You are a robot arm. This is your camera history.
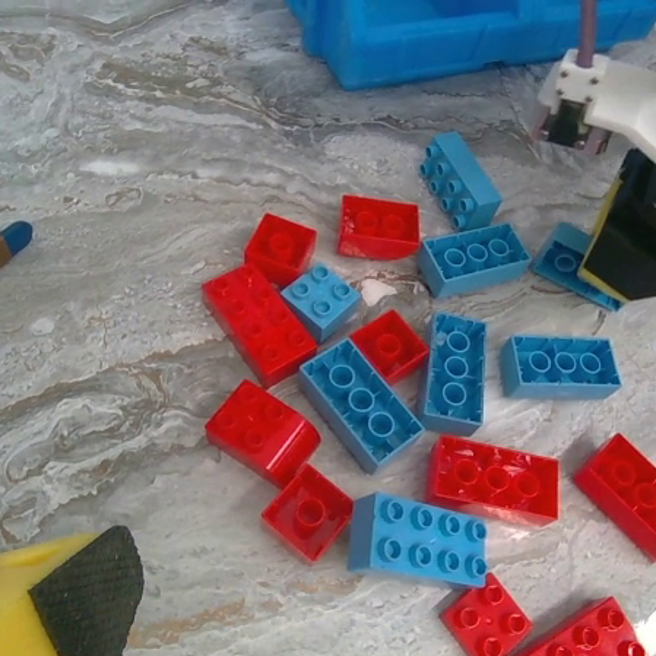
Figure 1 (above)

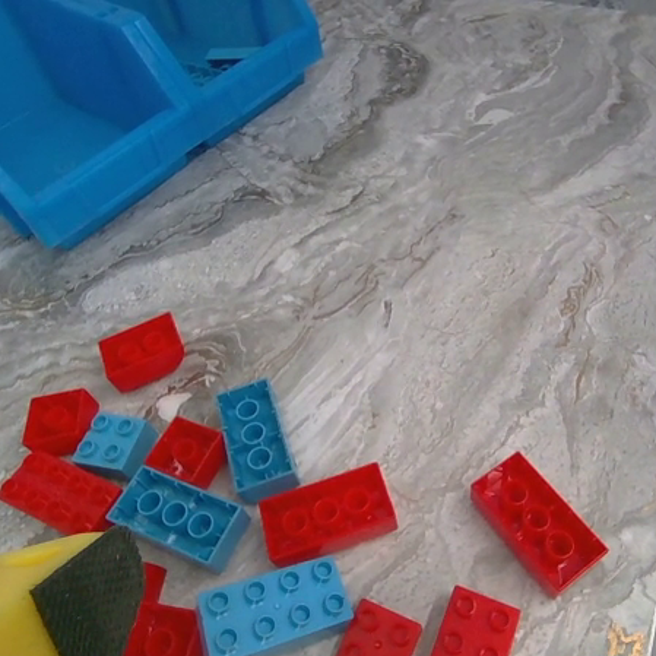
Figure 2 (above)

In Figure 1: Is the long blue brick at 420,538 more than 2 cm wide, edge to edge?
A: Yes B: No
A
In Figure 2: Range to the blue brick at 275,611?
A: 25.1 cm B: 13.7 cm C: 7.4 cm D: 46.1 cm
A
